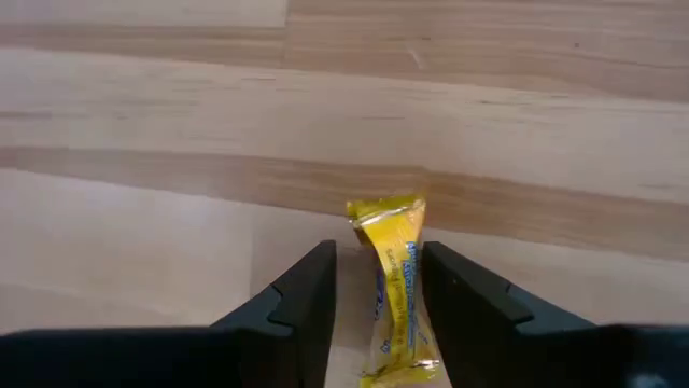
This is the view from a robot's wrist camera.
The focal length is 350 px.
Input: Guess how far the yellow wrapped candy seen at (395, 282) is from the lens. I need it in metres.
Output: The yellow wrapped candy seen at (395, 282) sits about 0.089m away.
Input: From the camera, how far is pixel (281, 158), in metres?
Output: Close to 0.100m.
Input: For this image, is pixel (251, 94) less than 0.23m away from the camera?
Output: yes
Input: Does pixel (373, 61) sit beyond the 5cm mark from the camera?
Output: yes
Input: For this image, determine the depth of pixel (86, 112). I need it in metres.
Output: Maybe 0.106m.
